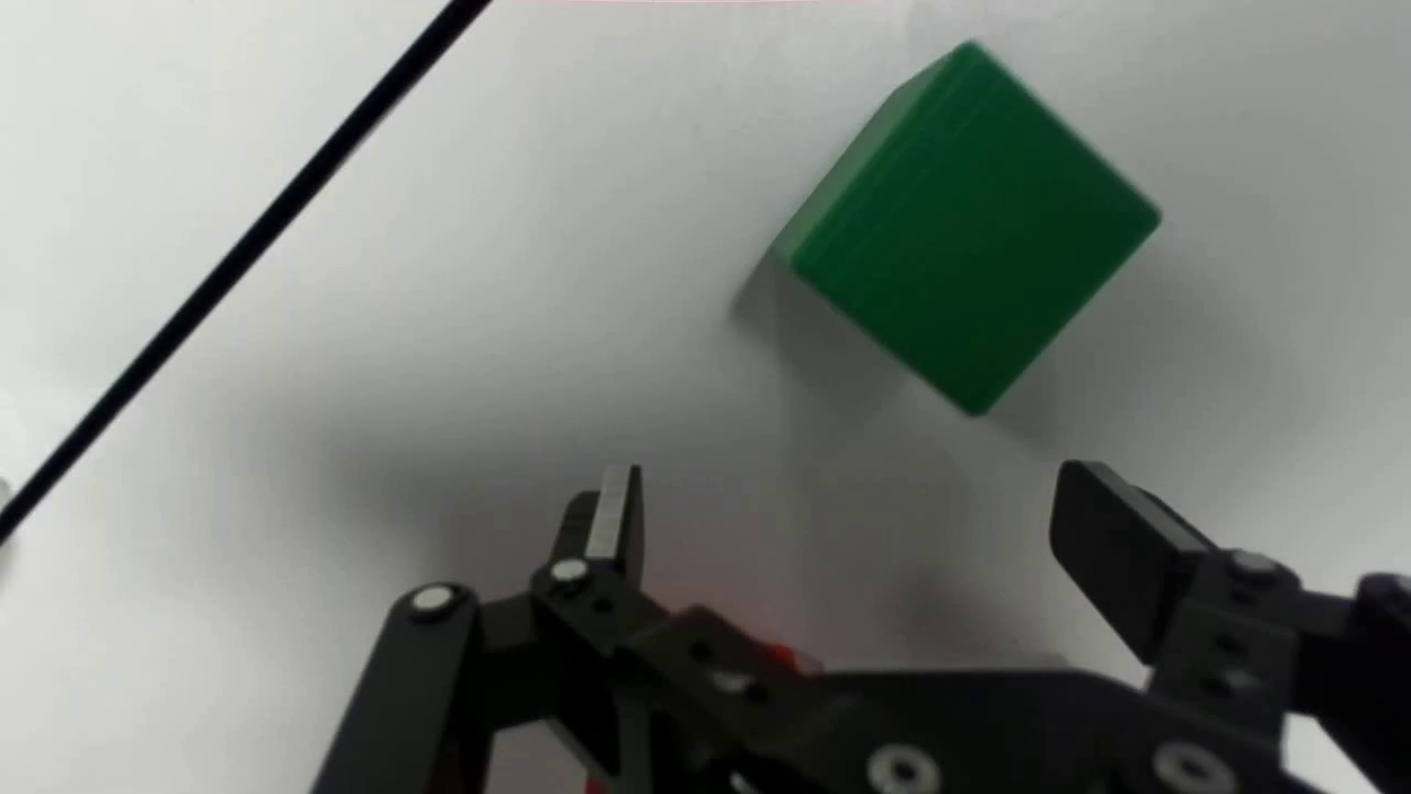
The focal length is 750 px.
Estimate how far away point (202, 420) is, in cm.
20.4
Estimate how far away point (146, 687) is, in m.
0.223
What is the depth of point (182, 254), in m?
0.194
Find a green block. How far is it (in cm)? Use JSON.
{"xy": [976, 233], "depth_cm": 13.8}
